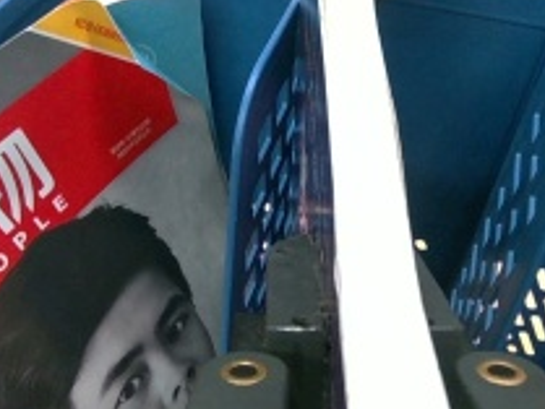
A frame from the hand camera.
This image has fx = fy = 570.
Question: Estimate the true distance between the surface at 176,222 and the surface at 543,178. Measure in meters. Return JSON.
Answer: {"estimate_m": 0.153}

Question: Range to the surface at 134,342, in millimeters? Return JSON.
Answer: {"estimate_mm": 238}

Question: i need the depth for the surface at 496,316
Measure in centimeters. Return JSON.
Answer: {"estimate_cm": 16.9}

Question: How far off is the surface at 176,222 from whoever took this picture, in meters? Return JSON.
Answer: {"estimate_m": 0.252}

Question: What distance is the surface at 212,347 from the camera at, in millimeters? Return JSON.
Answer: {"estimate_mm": 279}

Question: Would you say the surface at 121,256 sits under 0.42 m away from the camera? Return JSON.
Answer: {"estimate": true}

